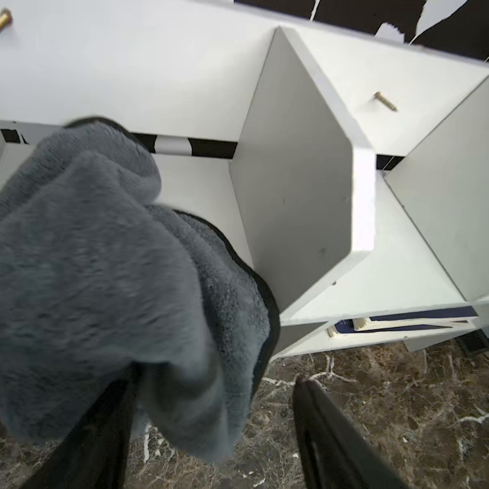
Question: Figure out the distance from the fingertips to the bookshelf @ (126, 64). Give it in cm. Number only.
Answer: 18.1

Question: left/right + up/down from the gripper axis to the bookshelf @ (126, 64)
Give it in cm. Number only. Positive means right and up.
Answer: -5.6, 10.1

